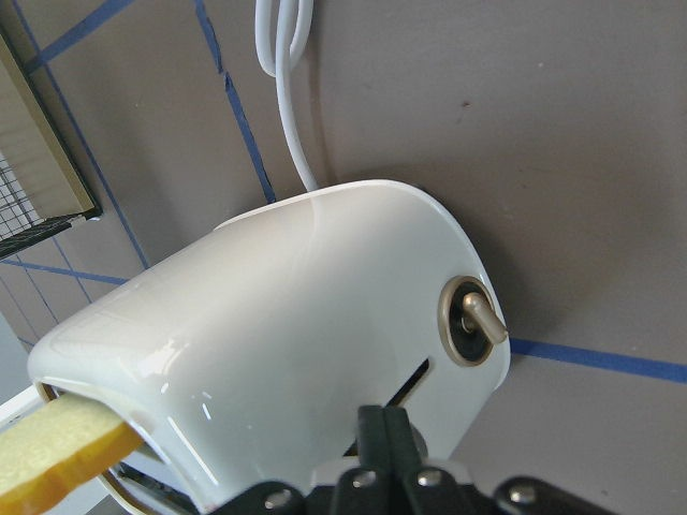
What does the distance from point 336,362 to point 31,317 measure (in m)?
1.06

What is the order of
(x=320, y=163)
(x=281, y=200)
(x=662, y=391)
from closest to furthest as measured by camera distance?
(x=662, y=391) → (x=320, y=163) → (x=281, y=200)

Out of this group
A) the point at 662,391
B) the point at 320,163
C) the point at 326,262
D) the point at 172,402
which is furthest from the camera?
the point at 320,163

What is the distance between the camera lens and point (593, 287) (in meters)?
0.22

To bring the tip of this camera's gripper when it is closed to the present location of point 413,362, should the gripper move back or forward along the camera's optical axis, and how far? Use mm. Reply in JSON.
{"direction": "forward", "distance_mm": 35}

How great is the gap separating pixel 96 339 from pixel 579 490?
27.3 centimetres

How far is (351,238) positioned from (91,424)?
13.2 centimetres

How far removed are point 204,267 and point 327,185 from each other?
98mm

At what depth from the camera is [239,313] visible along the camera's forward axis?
0.18m

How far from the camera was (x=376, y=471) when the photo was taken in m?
0.12

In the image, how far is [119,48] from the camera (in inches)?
14.13

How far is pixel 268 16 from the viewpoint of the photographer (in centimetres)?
23.8

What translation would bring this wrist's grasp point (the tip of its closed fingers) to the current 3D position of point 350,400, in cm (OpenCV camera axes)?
(-1.0, -0.8, 1.2)

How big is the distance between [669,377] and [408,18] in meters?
0.20

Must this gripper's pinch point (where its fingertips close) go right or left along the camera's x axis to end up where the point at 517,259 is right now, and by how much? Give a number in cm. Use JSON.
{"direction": "right", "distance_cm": 7.1}

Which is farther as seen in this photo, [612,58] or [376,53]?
[376,53]

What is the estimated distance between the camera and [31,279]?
864mm

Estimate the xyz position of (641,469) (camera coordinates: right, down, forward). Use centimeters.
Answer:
(15.1, 10.9, 25.4)

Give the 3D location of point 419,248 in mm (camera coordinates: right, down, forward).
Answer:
(31, -4, 214)

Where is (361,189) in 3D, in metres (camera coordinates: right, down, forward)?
(0.008, -0.034, 0.251)

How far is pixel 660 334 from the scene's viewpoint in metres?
0.21

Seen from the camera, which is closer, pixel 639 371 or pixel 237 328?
pixel 237 328

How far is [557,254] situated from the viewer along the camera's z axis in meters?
0.23

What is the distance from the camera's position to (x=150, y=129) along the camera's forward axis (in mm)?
387

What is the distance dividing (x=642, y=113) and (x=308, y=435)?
16.2cm

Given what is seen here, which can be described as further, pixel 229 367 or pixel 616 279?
pixel 616 279

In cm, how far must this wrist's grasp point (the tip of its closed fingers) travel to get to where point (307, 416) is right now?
2.5
